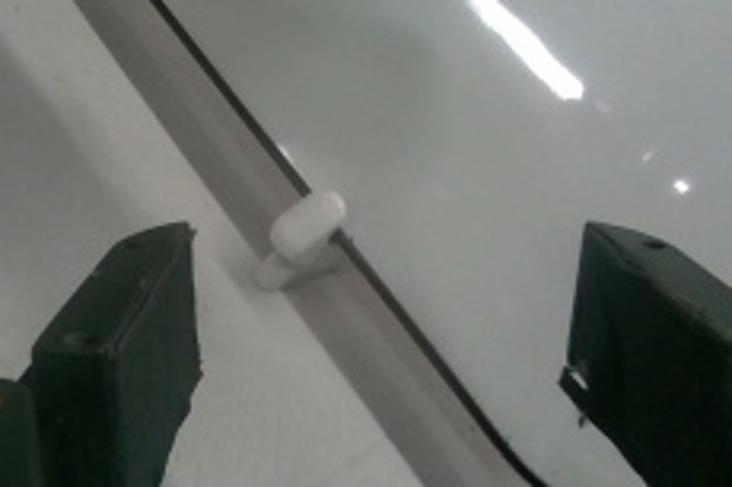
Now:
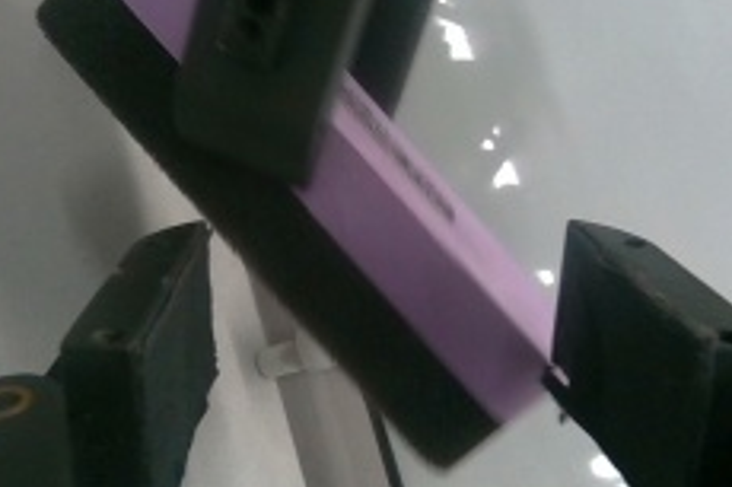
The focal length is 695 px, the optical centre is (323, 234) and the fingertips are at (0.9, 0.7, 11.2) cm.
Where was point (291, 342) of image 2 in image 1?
[281, 247]
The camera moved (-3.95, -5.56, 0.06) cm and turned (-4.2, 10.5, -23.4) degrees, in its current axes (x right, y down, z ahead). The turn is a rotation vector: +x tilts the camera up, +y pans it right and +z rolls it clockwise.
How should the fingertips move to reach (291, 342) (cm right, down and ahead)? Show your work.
In image 1: (281, 247)
Lens distortion: small
With the camera's turn undone = (281, 247) rotated by (4.2, -10.5, 23.4) degrees = (162, 152)
Shift in y = 152 - 342 = -190 px
Pixels from centre = 152 - 234 = -82 px
Depth = (focal length * move down - pixels from centre * move ahead) / shift = (695 * (-5.56) - (-82) * 0.06) / (-190) = (-3864.2 - (-4.92)) / (-190) = -3859.28 / (-190) = 20.3 cm
Right of the camera = (x - centre x) * depth / focal length = (291 - 323) * 20.3 / 695 = -0.9 cm
Down from the camera = (y - centre y) * depth / focal length = (342 - 234) * 20.3 / 695 = 3.2 cm
Offset = (right, down, depth) - fingertips = (-0.9, 3.2, 20.3) - (0.9, 0.7, 11.2) = (-1.8, 2.5, 9.1) cm
Between the fingers? no
